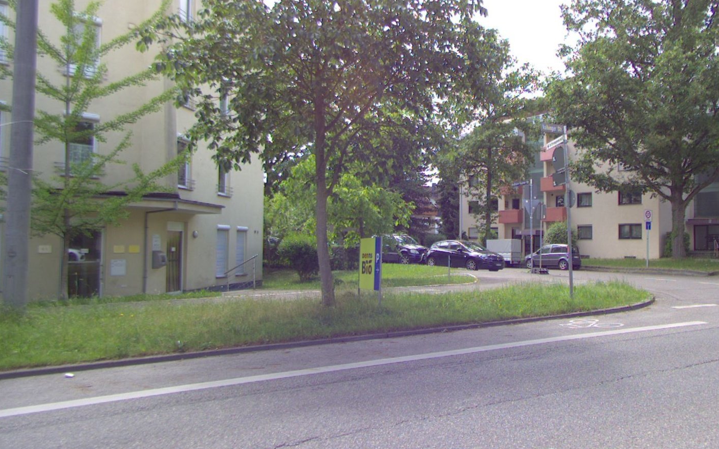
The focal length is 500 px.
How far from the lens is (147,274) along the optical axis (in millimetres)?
17297

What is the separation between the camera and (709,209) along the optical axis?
38996 millimetres

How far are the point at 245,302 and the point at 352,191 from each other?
660cm

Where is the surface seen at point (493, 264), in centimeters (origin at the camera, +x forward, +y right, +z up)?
(2265, 617, -175)

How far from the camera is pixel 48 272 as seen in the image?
1573cm

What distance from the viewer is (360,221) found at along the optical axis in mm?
17491

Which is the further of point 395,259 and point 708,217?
point 708,217

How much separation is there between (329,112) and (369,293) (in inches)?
144

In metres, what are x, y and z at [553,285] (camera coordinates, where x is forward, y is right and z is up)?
(12.31, 4.91, -1.49)

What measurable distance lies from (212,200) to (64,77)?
8611 millimetres

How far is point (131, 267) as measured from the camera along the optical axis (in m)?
16.9

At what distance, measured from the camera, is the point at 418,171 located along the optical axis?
48652 millimetres

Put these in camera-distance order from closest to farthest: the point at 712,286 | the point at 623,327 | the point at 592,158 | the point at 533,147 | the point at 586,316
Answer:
the point at 623,327 → the point at 586,316 → the point at 712,286 → the point at 533,147 → the point at 592,158

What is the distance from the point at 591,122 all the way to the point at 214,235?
22940 millimetres

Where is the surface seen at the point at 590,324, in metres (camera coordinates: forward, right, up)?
(8.77, 4.21, -1.74)

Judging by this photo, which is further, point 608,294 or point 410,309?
point 608,294

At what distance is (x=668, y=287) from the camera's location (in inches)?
586

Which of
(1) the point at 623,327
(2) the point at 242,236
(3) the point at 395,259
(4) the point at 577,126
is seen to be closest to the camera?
(1) the point at 623,327

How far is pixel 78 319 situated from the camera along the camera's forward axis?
7.95 meters

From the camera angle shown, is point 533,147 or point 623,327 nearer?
point 623,327

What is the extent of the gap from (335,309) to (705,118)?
24.3m

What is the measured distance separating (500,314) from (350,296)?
9.66 ft

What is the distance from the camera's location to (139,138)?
55.9 ft
